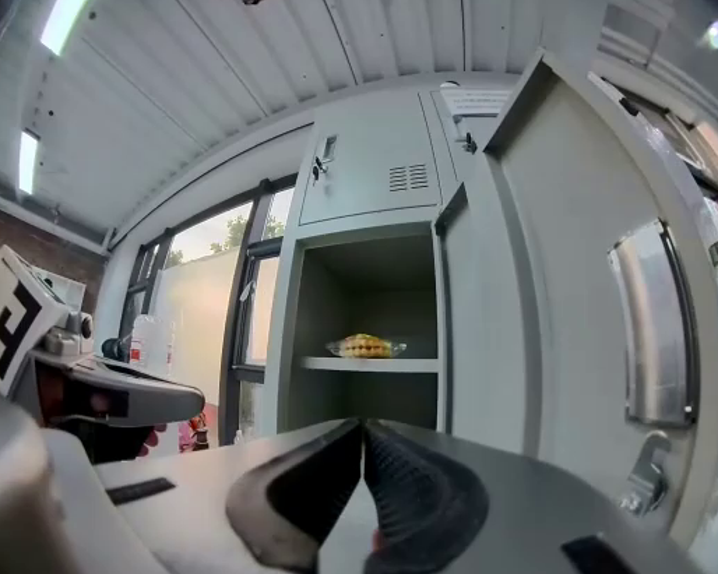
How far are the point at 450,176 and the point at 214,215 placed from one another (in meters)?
2.240

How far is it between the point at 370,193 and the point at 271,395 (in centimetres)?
38.1

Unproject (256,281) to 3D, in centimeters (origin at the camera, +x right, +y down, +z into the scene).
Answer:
(-69.3, -4.7, 136.2)

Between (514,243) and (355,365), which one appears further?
(355,365)

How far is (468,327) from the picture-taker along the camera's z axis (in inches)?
8.27

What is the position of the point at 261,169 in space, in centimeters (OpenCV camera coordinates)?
(-78.4, -96.3, 155.5)

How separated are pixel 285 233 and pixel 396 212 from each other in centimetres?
21.0

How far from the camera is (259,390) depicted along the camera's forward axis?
3.956ft

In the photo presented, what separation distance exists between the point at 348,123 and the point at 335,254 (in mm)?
349

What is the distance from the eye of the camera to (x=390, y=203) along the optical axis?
1.140 feet

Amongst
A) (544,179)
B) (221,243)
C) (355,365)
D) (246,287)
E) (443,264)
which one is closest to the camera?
(544,179)

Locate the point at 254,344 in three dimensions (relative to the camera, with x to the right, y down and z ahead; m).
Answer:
(-0.656, 0.347, 1.222)

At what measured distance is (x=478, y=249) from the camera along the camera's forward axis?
191 mm

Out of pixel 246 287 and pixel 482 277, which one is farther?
pixel 246 287

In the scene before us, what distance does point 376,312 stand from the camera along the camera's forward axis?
0.701 m

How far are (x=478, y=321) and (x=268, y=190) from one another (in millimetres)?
1871

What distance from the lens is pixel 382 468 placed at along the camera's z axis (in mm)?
75

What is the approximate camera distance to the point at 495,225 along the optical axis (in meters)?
0.163

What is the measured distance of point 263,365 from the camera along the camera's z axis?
1149 mm

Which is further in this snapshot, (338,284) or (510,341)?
(338,284)

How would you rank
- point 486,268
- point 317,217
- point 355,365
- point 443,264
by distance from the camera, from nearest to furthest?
point 486,268, point 443,264, point 355,365, point 317,217

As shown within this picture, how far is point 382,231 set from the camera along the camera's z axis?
0.345 meters

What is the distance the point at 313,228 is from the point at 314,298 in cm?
14.8
